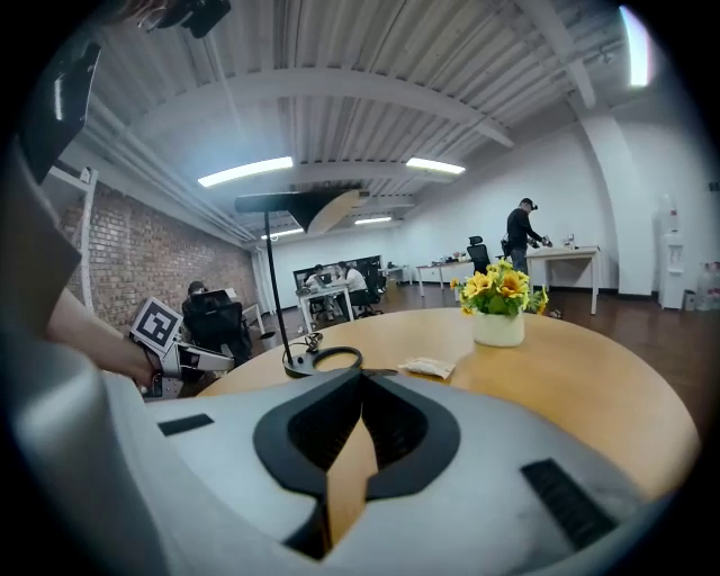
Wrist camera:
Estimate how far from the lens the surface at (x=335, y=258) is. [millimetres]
5891 mm
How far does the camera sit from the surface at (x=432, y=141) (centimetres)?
250.6 cm
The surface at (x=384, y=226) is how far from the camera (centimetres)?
641.4 cm
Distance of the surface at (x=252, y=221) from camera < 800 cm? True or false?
true
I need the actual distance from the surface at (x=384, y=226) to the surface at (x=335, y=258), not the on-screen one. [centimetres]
230.1 cm
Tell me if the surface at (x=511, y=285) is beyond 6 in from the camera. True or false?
true
